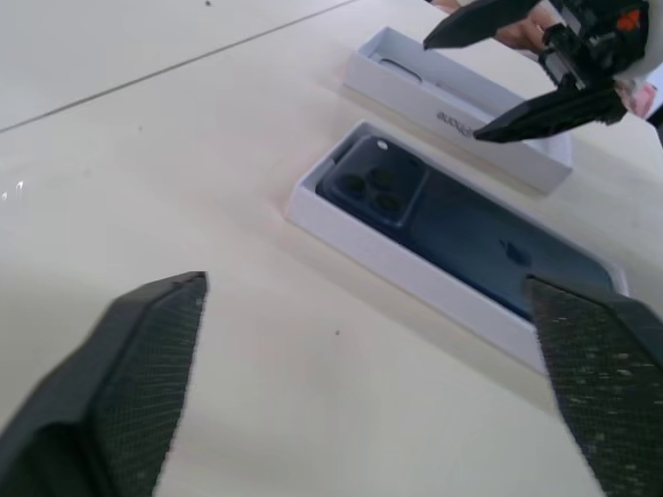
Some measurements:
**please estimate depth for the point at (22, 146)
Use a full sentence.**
The depth of the point at (22, 146) is 7.4 inches.

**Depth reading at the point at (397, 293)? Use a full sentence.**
The point at (397, 293) is at a depth of 8.1 inches.

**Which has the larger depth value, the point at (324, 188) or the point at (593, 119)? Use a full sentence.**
Of the point at (324, 188) and the point at (593, 119), the more remote from the camera is the point at (593, 119).

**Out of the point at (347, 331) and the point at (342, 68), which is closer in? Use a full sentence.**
For the point at (347, 331) versus the point at (342, 68), closer to the camera is the point at (347, 331).

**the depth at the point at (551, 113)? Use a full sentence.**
The point at (551, 113) lies at roughly 10.4 inches from the camera.

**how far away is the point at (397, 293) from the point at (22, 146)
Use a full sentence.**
As the crow flies, the point at (22, 146) to the point at (397, 293) is 6.9 inches.

